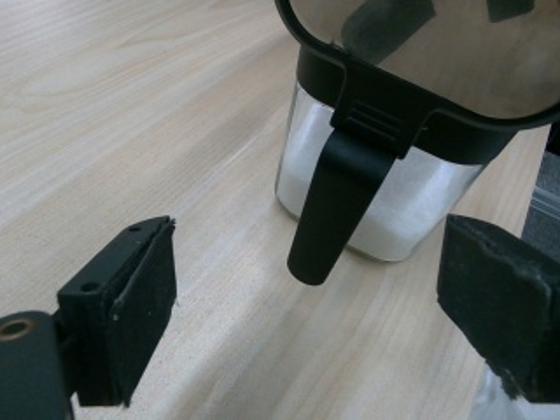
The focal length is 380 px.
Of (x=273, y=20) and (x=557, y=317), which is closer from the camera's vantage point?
(x=557, y=317)

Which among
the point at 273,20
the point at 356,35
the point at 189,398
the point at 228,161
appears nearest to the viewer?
the point at 356,35

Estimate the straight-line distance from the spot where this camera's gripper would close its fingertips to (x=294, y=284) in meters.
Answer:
0.050

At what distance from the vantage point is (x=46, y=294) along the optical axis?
140 mm

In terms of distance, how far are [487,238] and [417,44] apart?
0.147 feet

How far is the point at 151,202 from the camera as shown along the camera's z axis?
0.172m

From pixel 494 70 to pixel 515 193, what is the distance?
16.1 cm

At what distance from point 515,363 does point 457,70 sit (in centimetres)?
6.0

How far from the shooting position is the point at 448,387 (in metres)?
0.141

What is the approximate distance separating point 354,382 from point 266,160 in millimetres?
113

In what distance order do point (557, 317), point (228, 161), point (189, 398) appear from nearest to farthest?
point (557, 317)
point (189, 398)
point (228, 161)

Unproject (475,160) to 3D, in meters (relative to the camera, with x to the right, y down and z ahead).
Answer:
(0.058, -0.015, 0.113)

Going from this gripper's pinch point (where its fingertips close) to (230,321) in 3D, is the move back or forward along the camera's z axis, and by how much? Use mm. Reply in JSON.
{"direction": "forward", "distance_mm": 31}

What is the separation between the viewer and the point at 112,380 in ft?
0.215

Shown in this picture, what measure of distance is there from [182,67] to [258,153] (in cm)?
8.6

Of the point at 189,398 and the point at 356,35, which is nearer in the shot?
the point at 356,35

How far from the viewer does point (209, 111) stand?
21.6cm

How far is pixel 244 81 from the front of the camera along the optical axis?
0.238 m

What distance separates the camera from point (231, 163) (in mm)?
194

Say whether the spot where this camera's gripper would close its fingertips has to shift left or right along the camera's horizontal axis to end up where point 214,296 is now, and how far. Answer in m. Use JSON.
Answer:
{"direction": "left", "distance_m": 0.035}

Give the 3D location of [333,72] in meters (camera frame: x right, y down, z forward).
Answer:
(0.015, -0.040, 0.110)

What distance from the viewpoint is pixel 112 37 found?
0.813ft

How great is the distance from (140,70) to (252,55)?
0.246 ft

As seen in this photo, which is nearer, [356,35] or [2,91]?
[356,35]

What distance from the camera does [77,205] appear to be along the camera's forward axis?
0.542 feet

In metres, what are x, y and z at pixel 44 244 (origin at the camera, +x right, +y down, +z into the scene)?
(-0.095, 0.014, 0.152)

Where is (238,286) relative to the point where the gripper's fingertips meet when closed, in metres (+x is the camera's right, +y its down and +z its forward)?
(-0.026, 0.023, 0.040)
